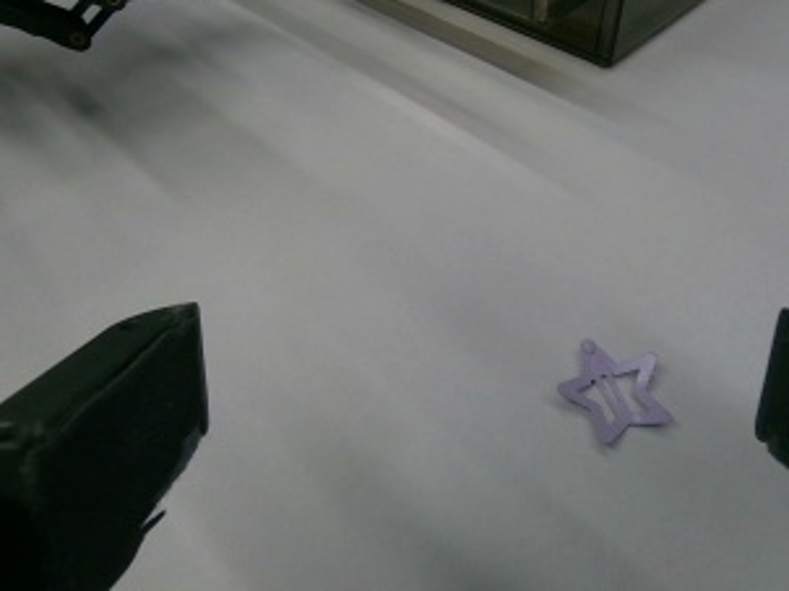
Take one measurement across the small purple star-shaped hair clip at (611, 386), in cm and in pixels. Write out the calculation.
Physical size ≈ 2.5 cm
Edge pixels: (595, 343), (627, 429)
Apparent size = √((627 − 595)² + (429 − 343)²) = 92 px
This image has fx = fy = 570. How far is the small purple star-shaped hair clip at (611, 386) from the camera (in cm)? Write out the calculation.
Distance = focal length × physical size / apparent size = 570 × 2.5 / 92 = 15.5 cm
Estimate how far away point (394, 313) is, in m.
0.174
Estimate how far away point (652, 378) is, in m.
0.153
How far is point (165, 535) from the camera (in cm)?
13.9
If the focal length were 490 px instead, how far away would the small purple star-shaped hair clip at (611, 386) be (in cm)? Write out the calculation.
Distance = focal length × physical size / apparent size = 490 × 2.5 / 92 = 13.3 cm
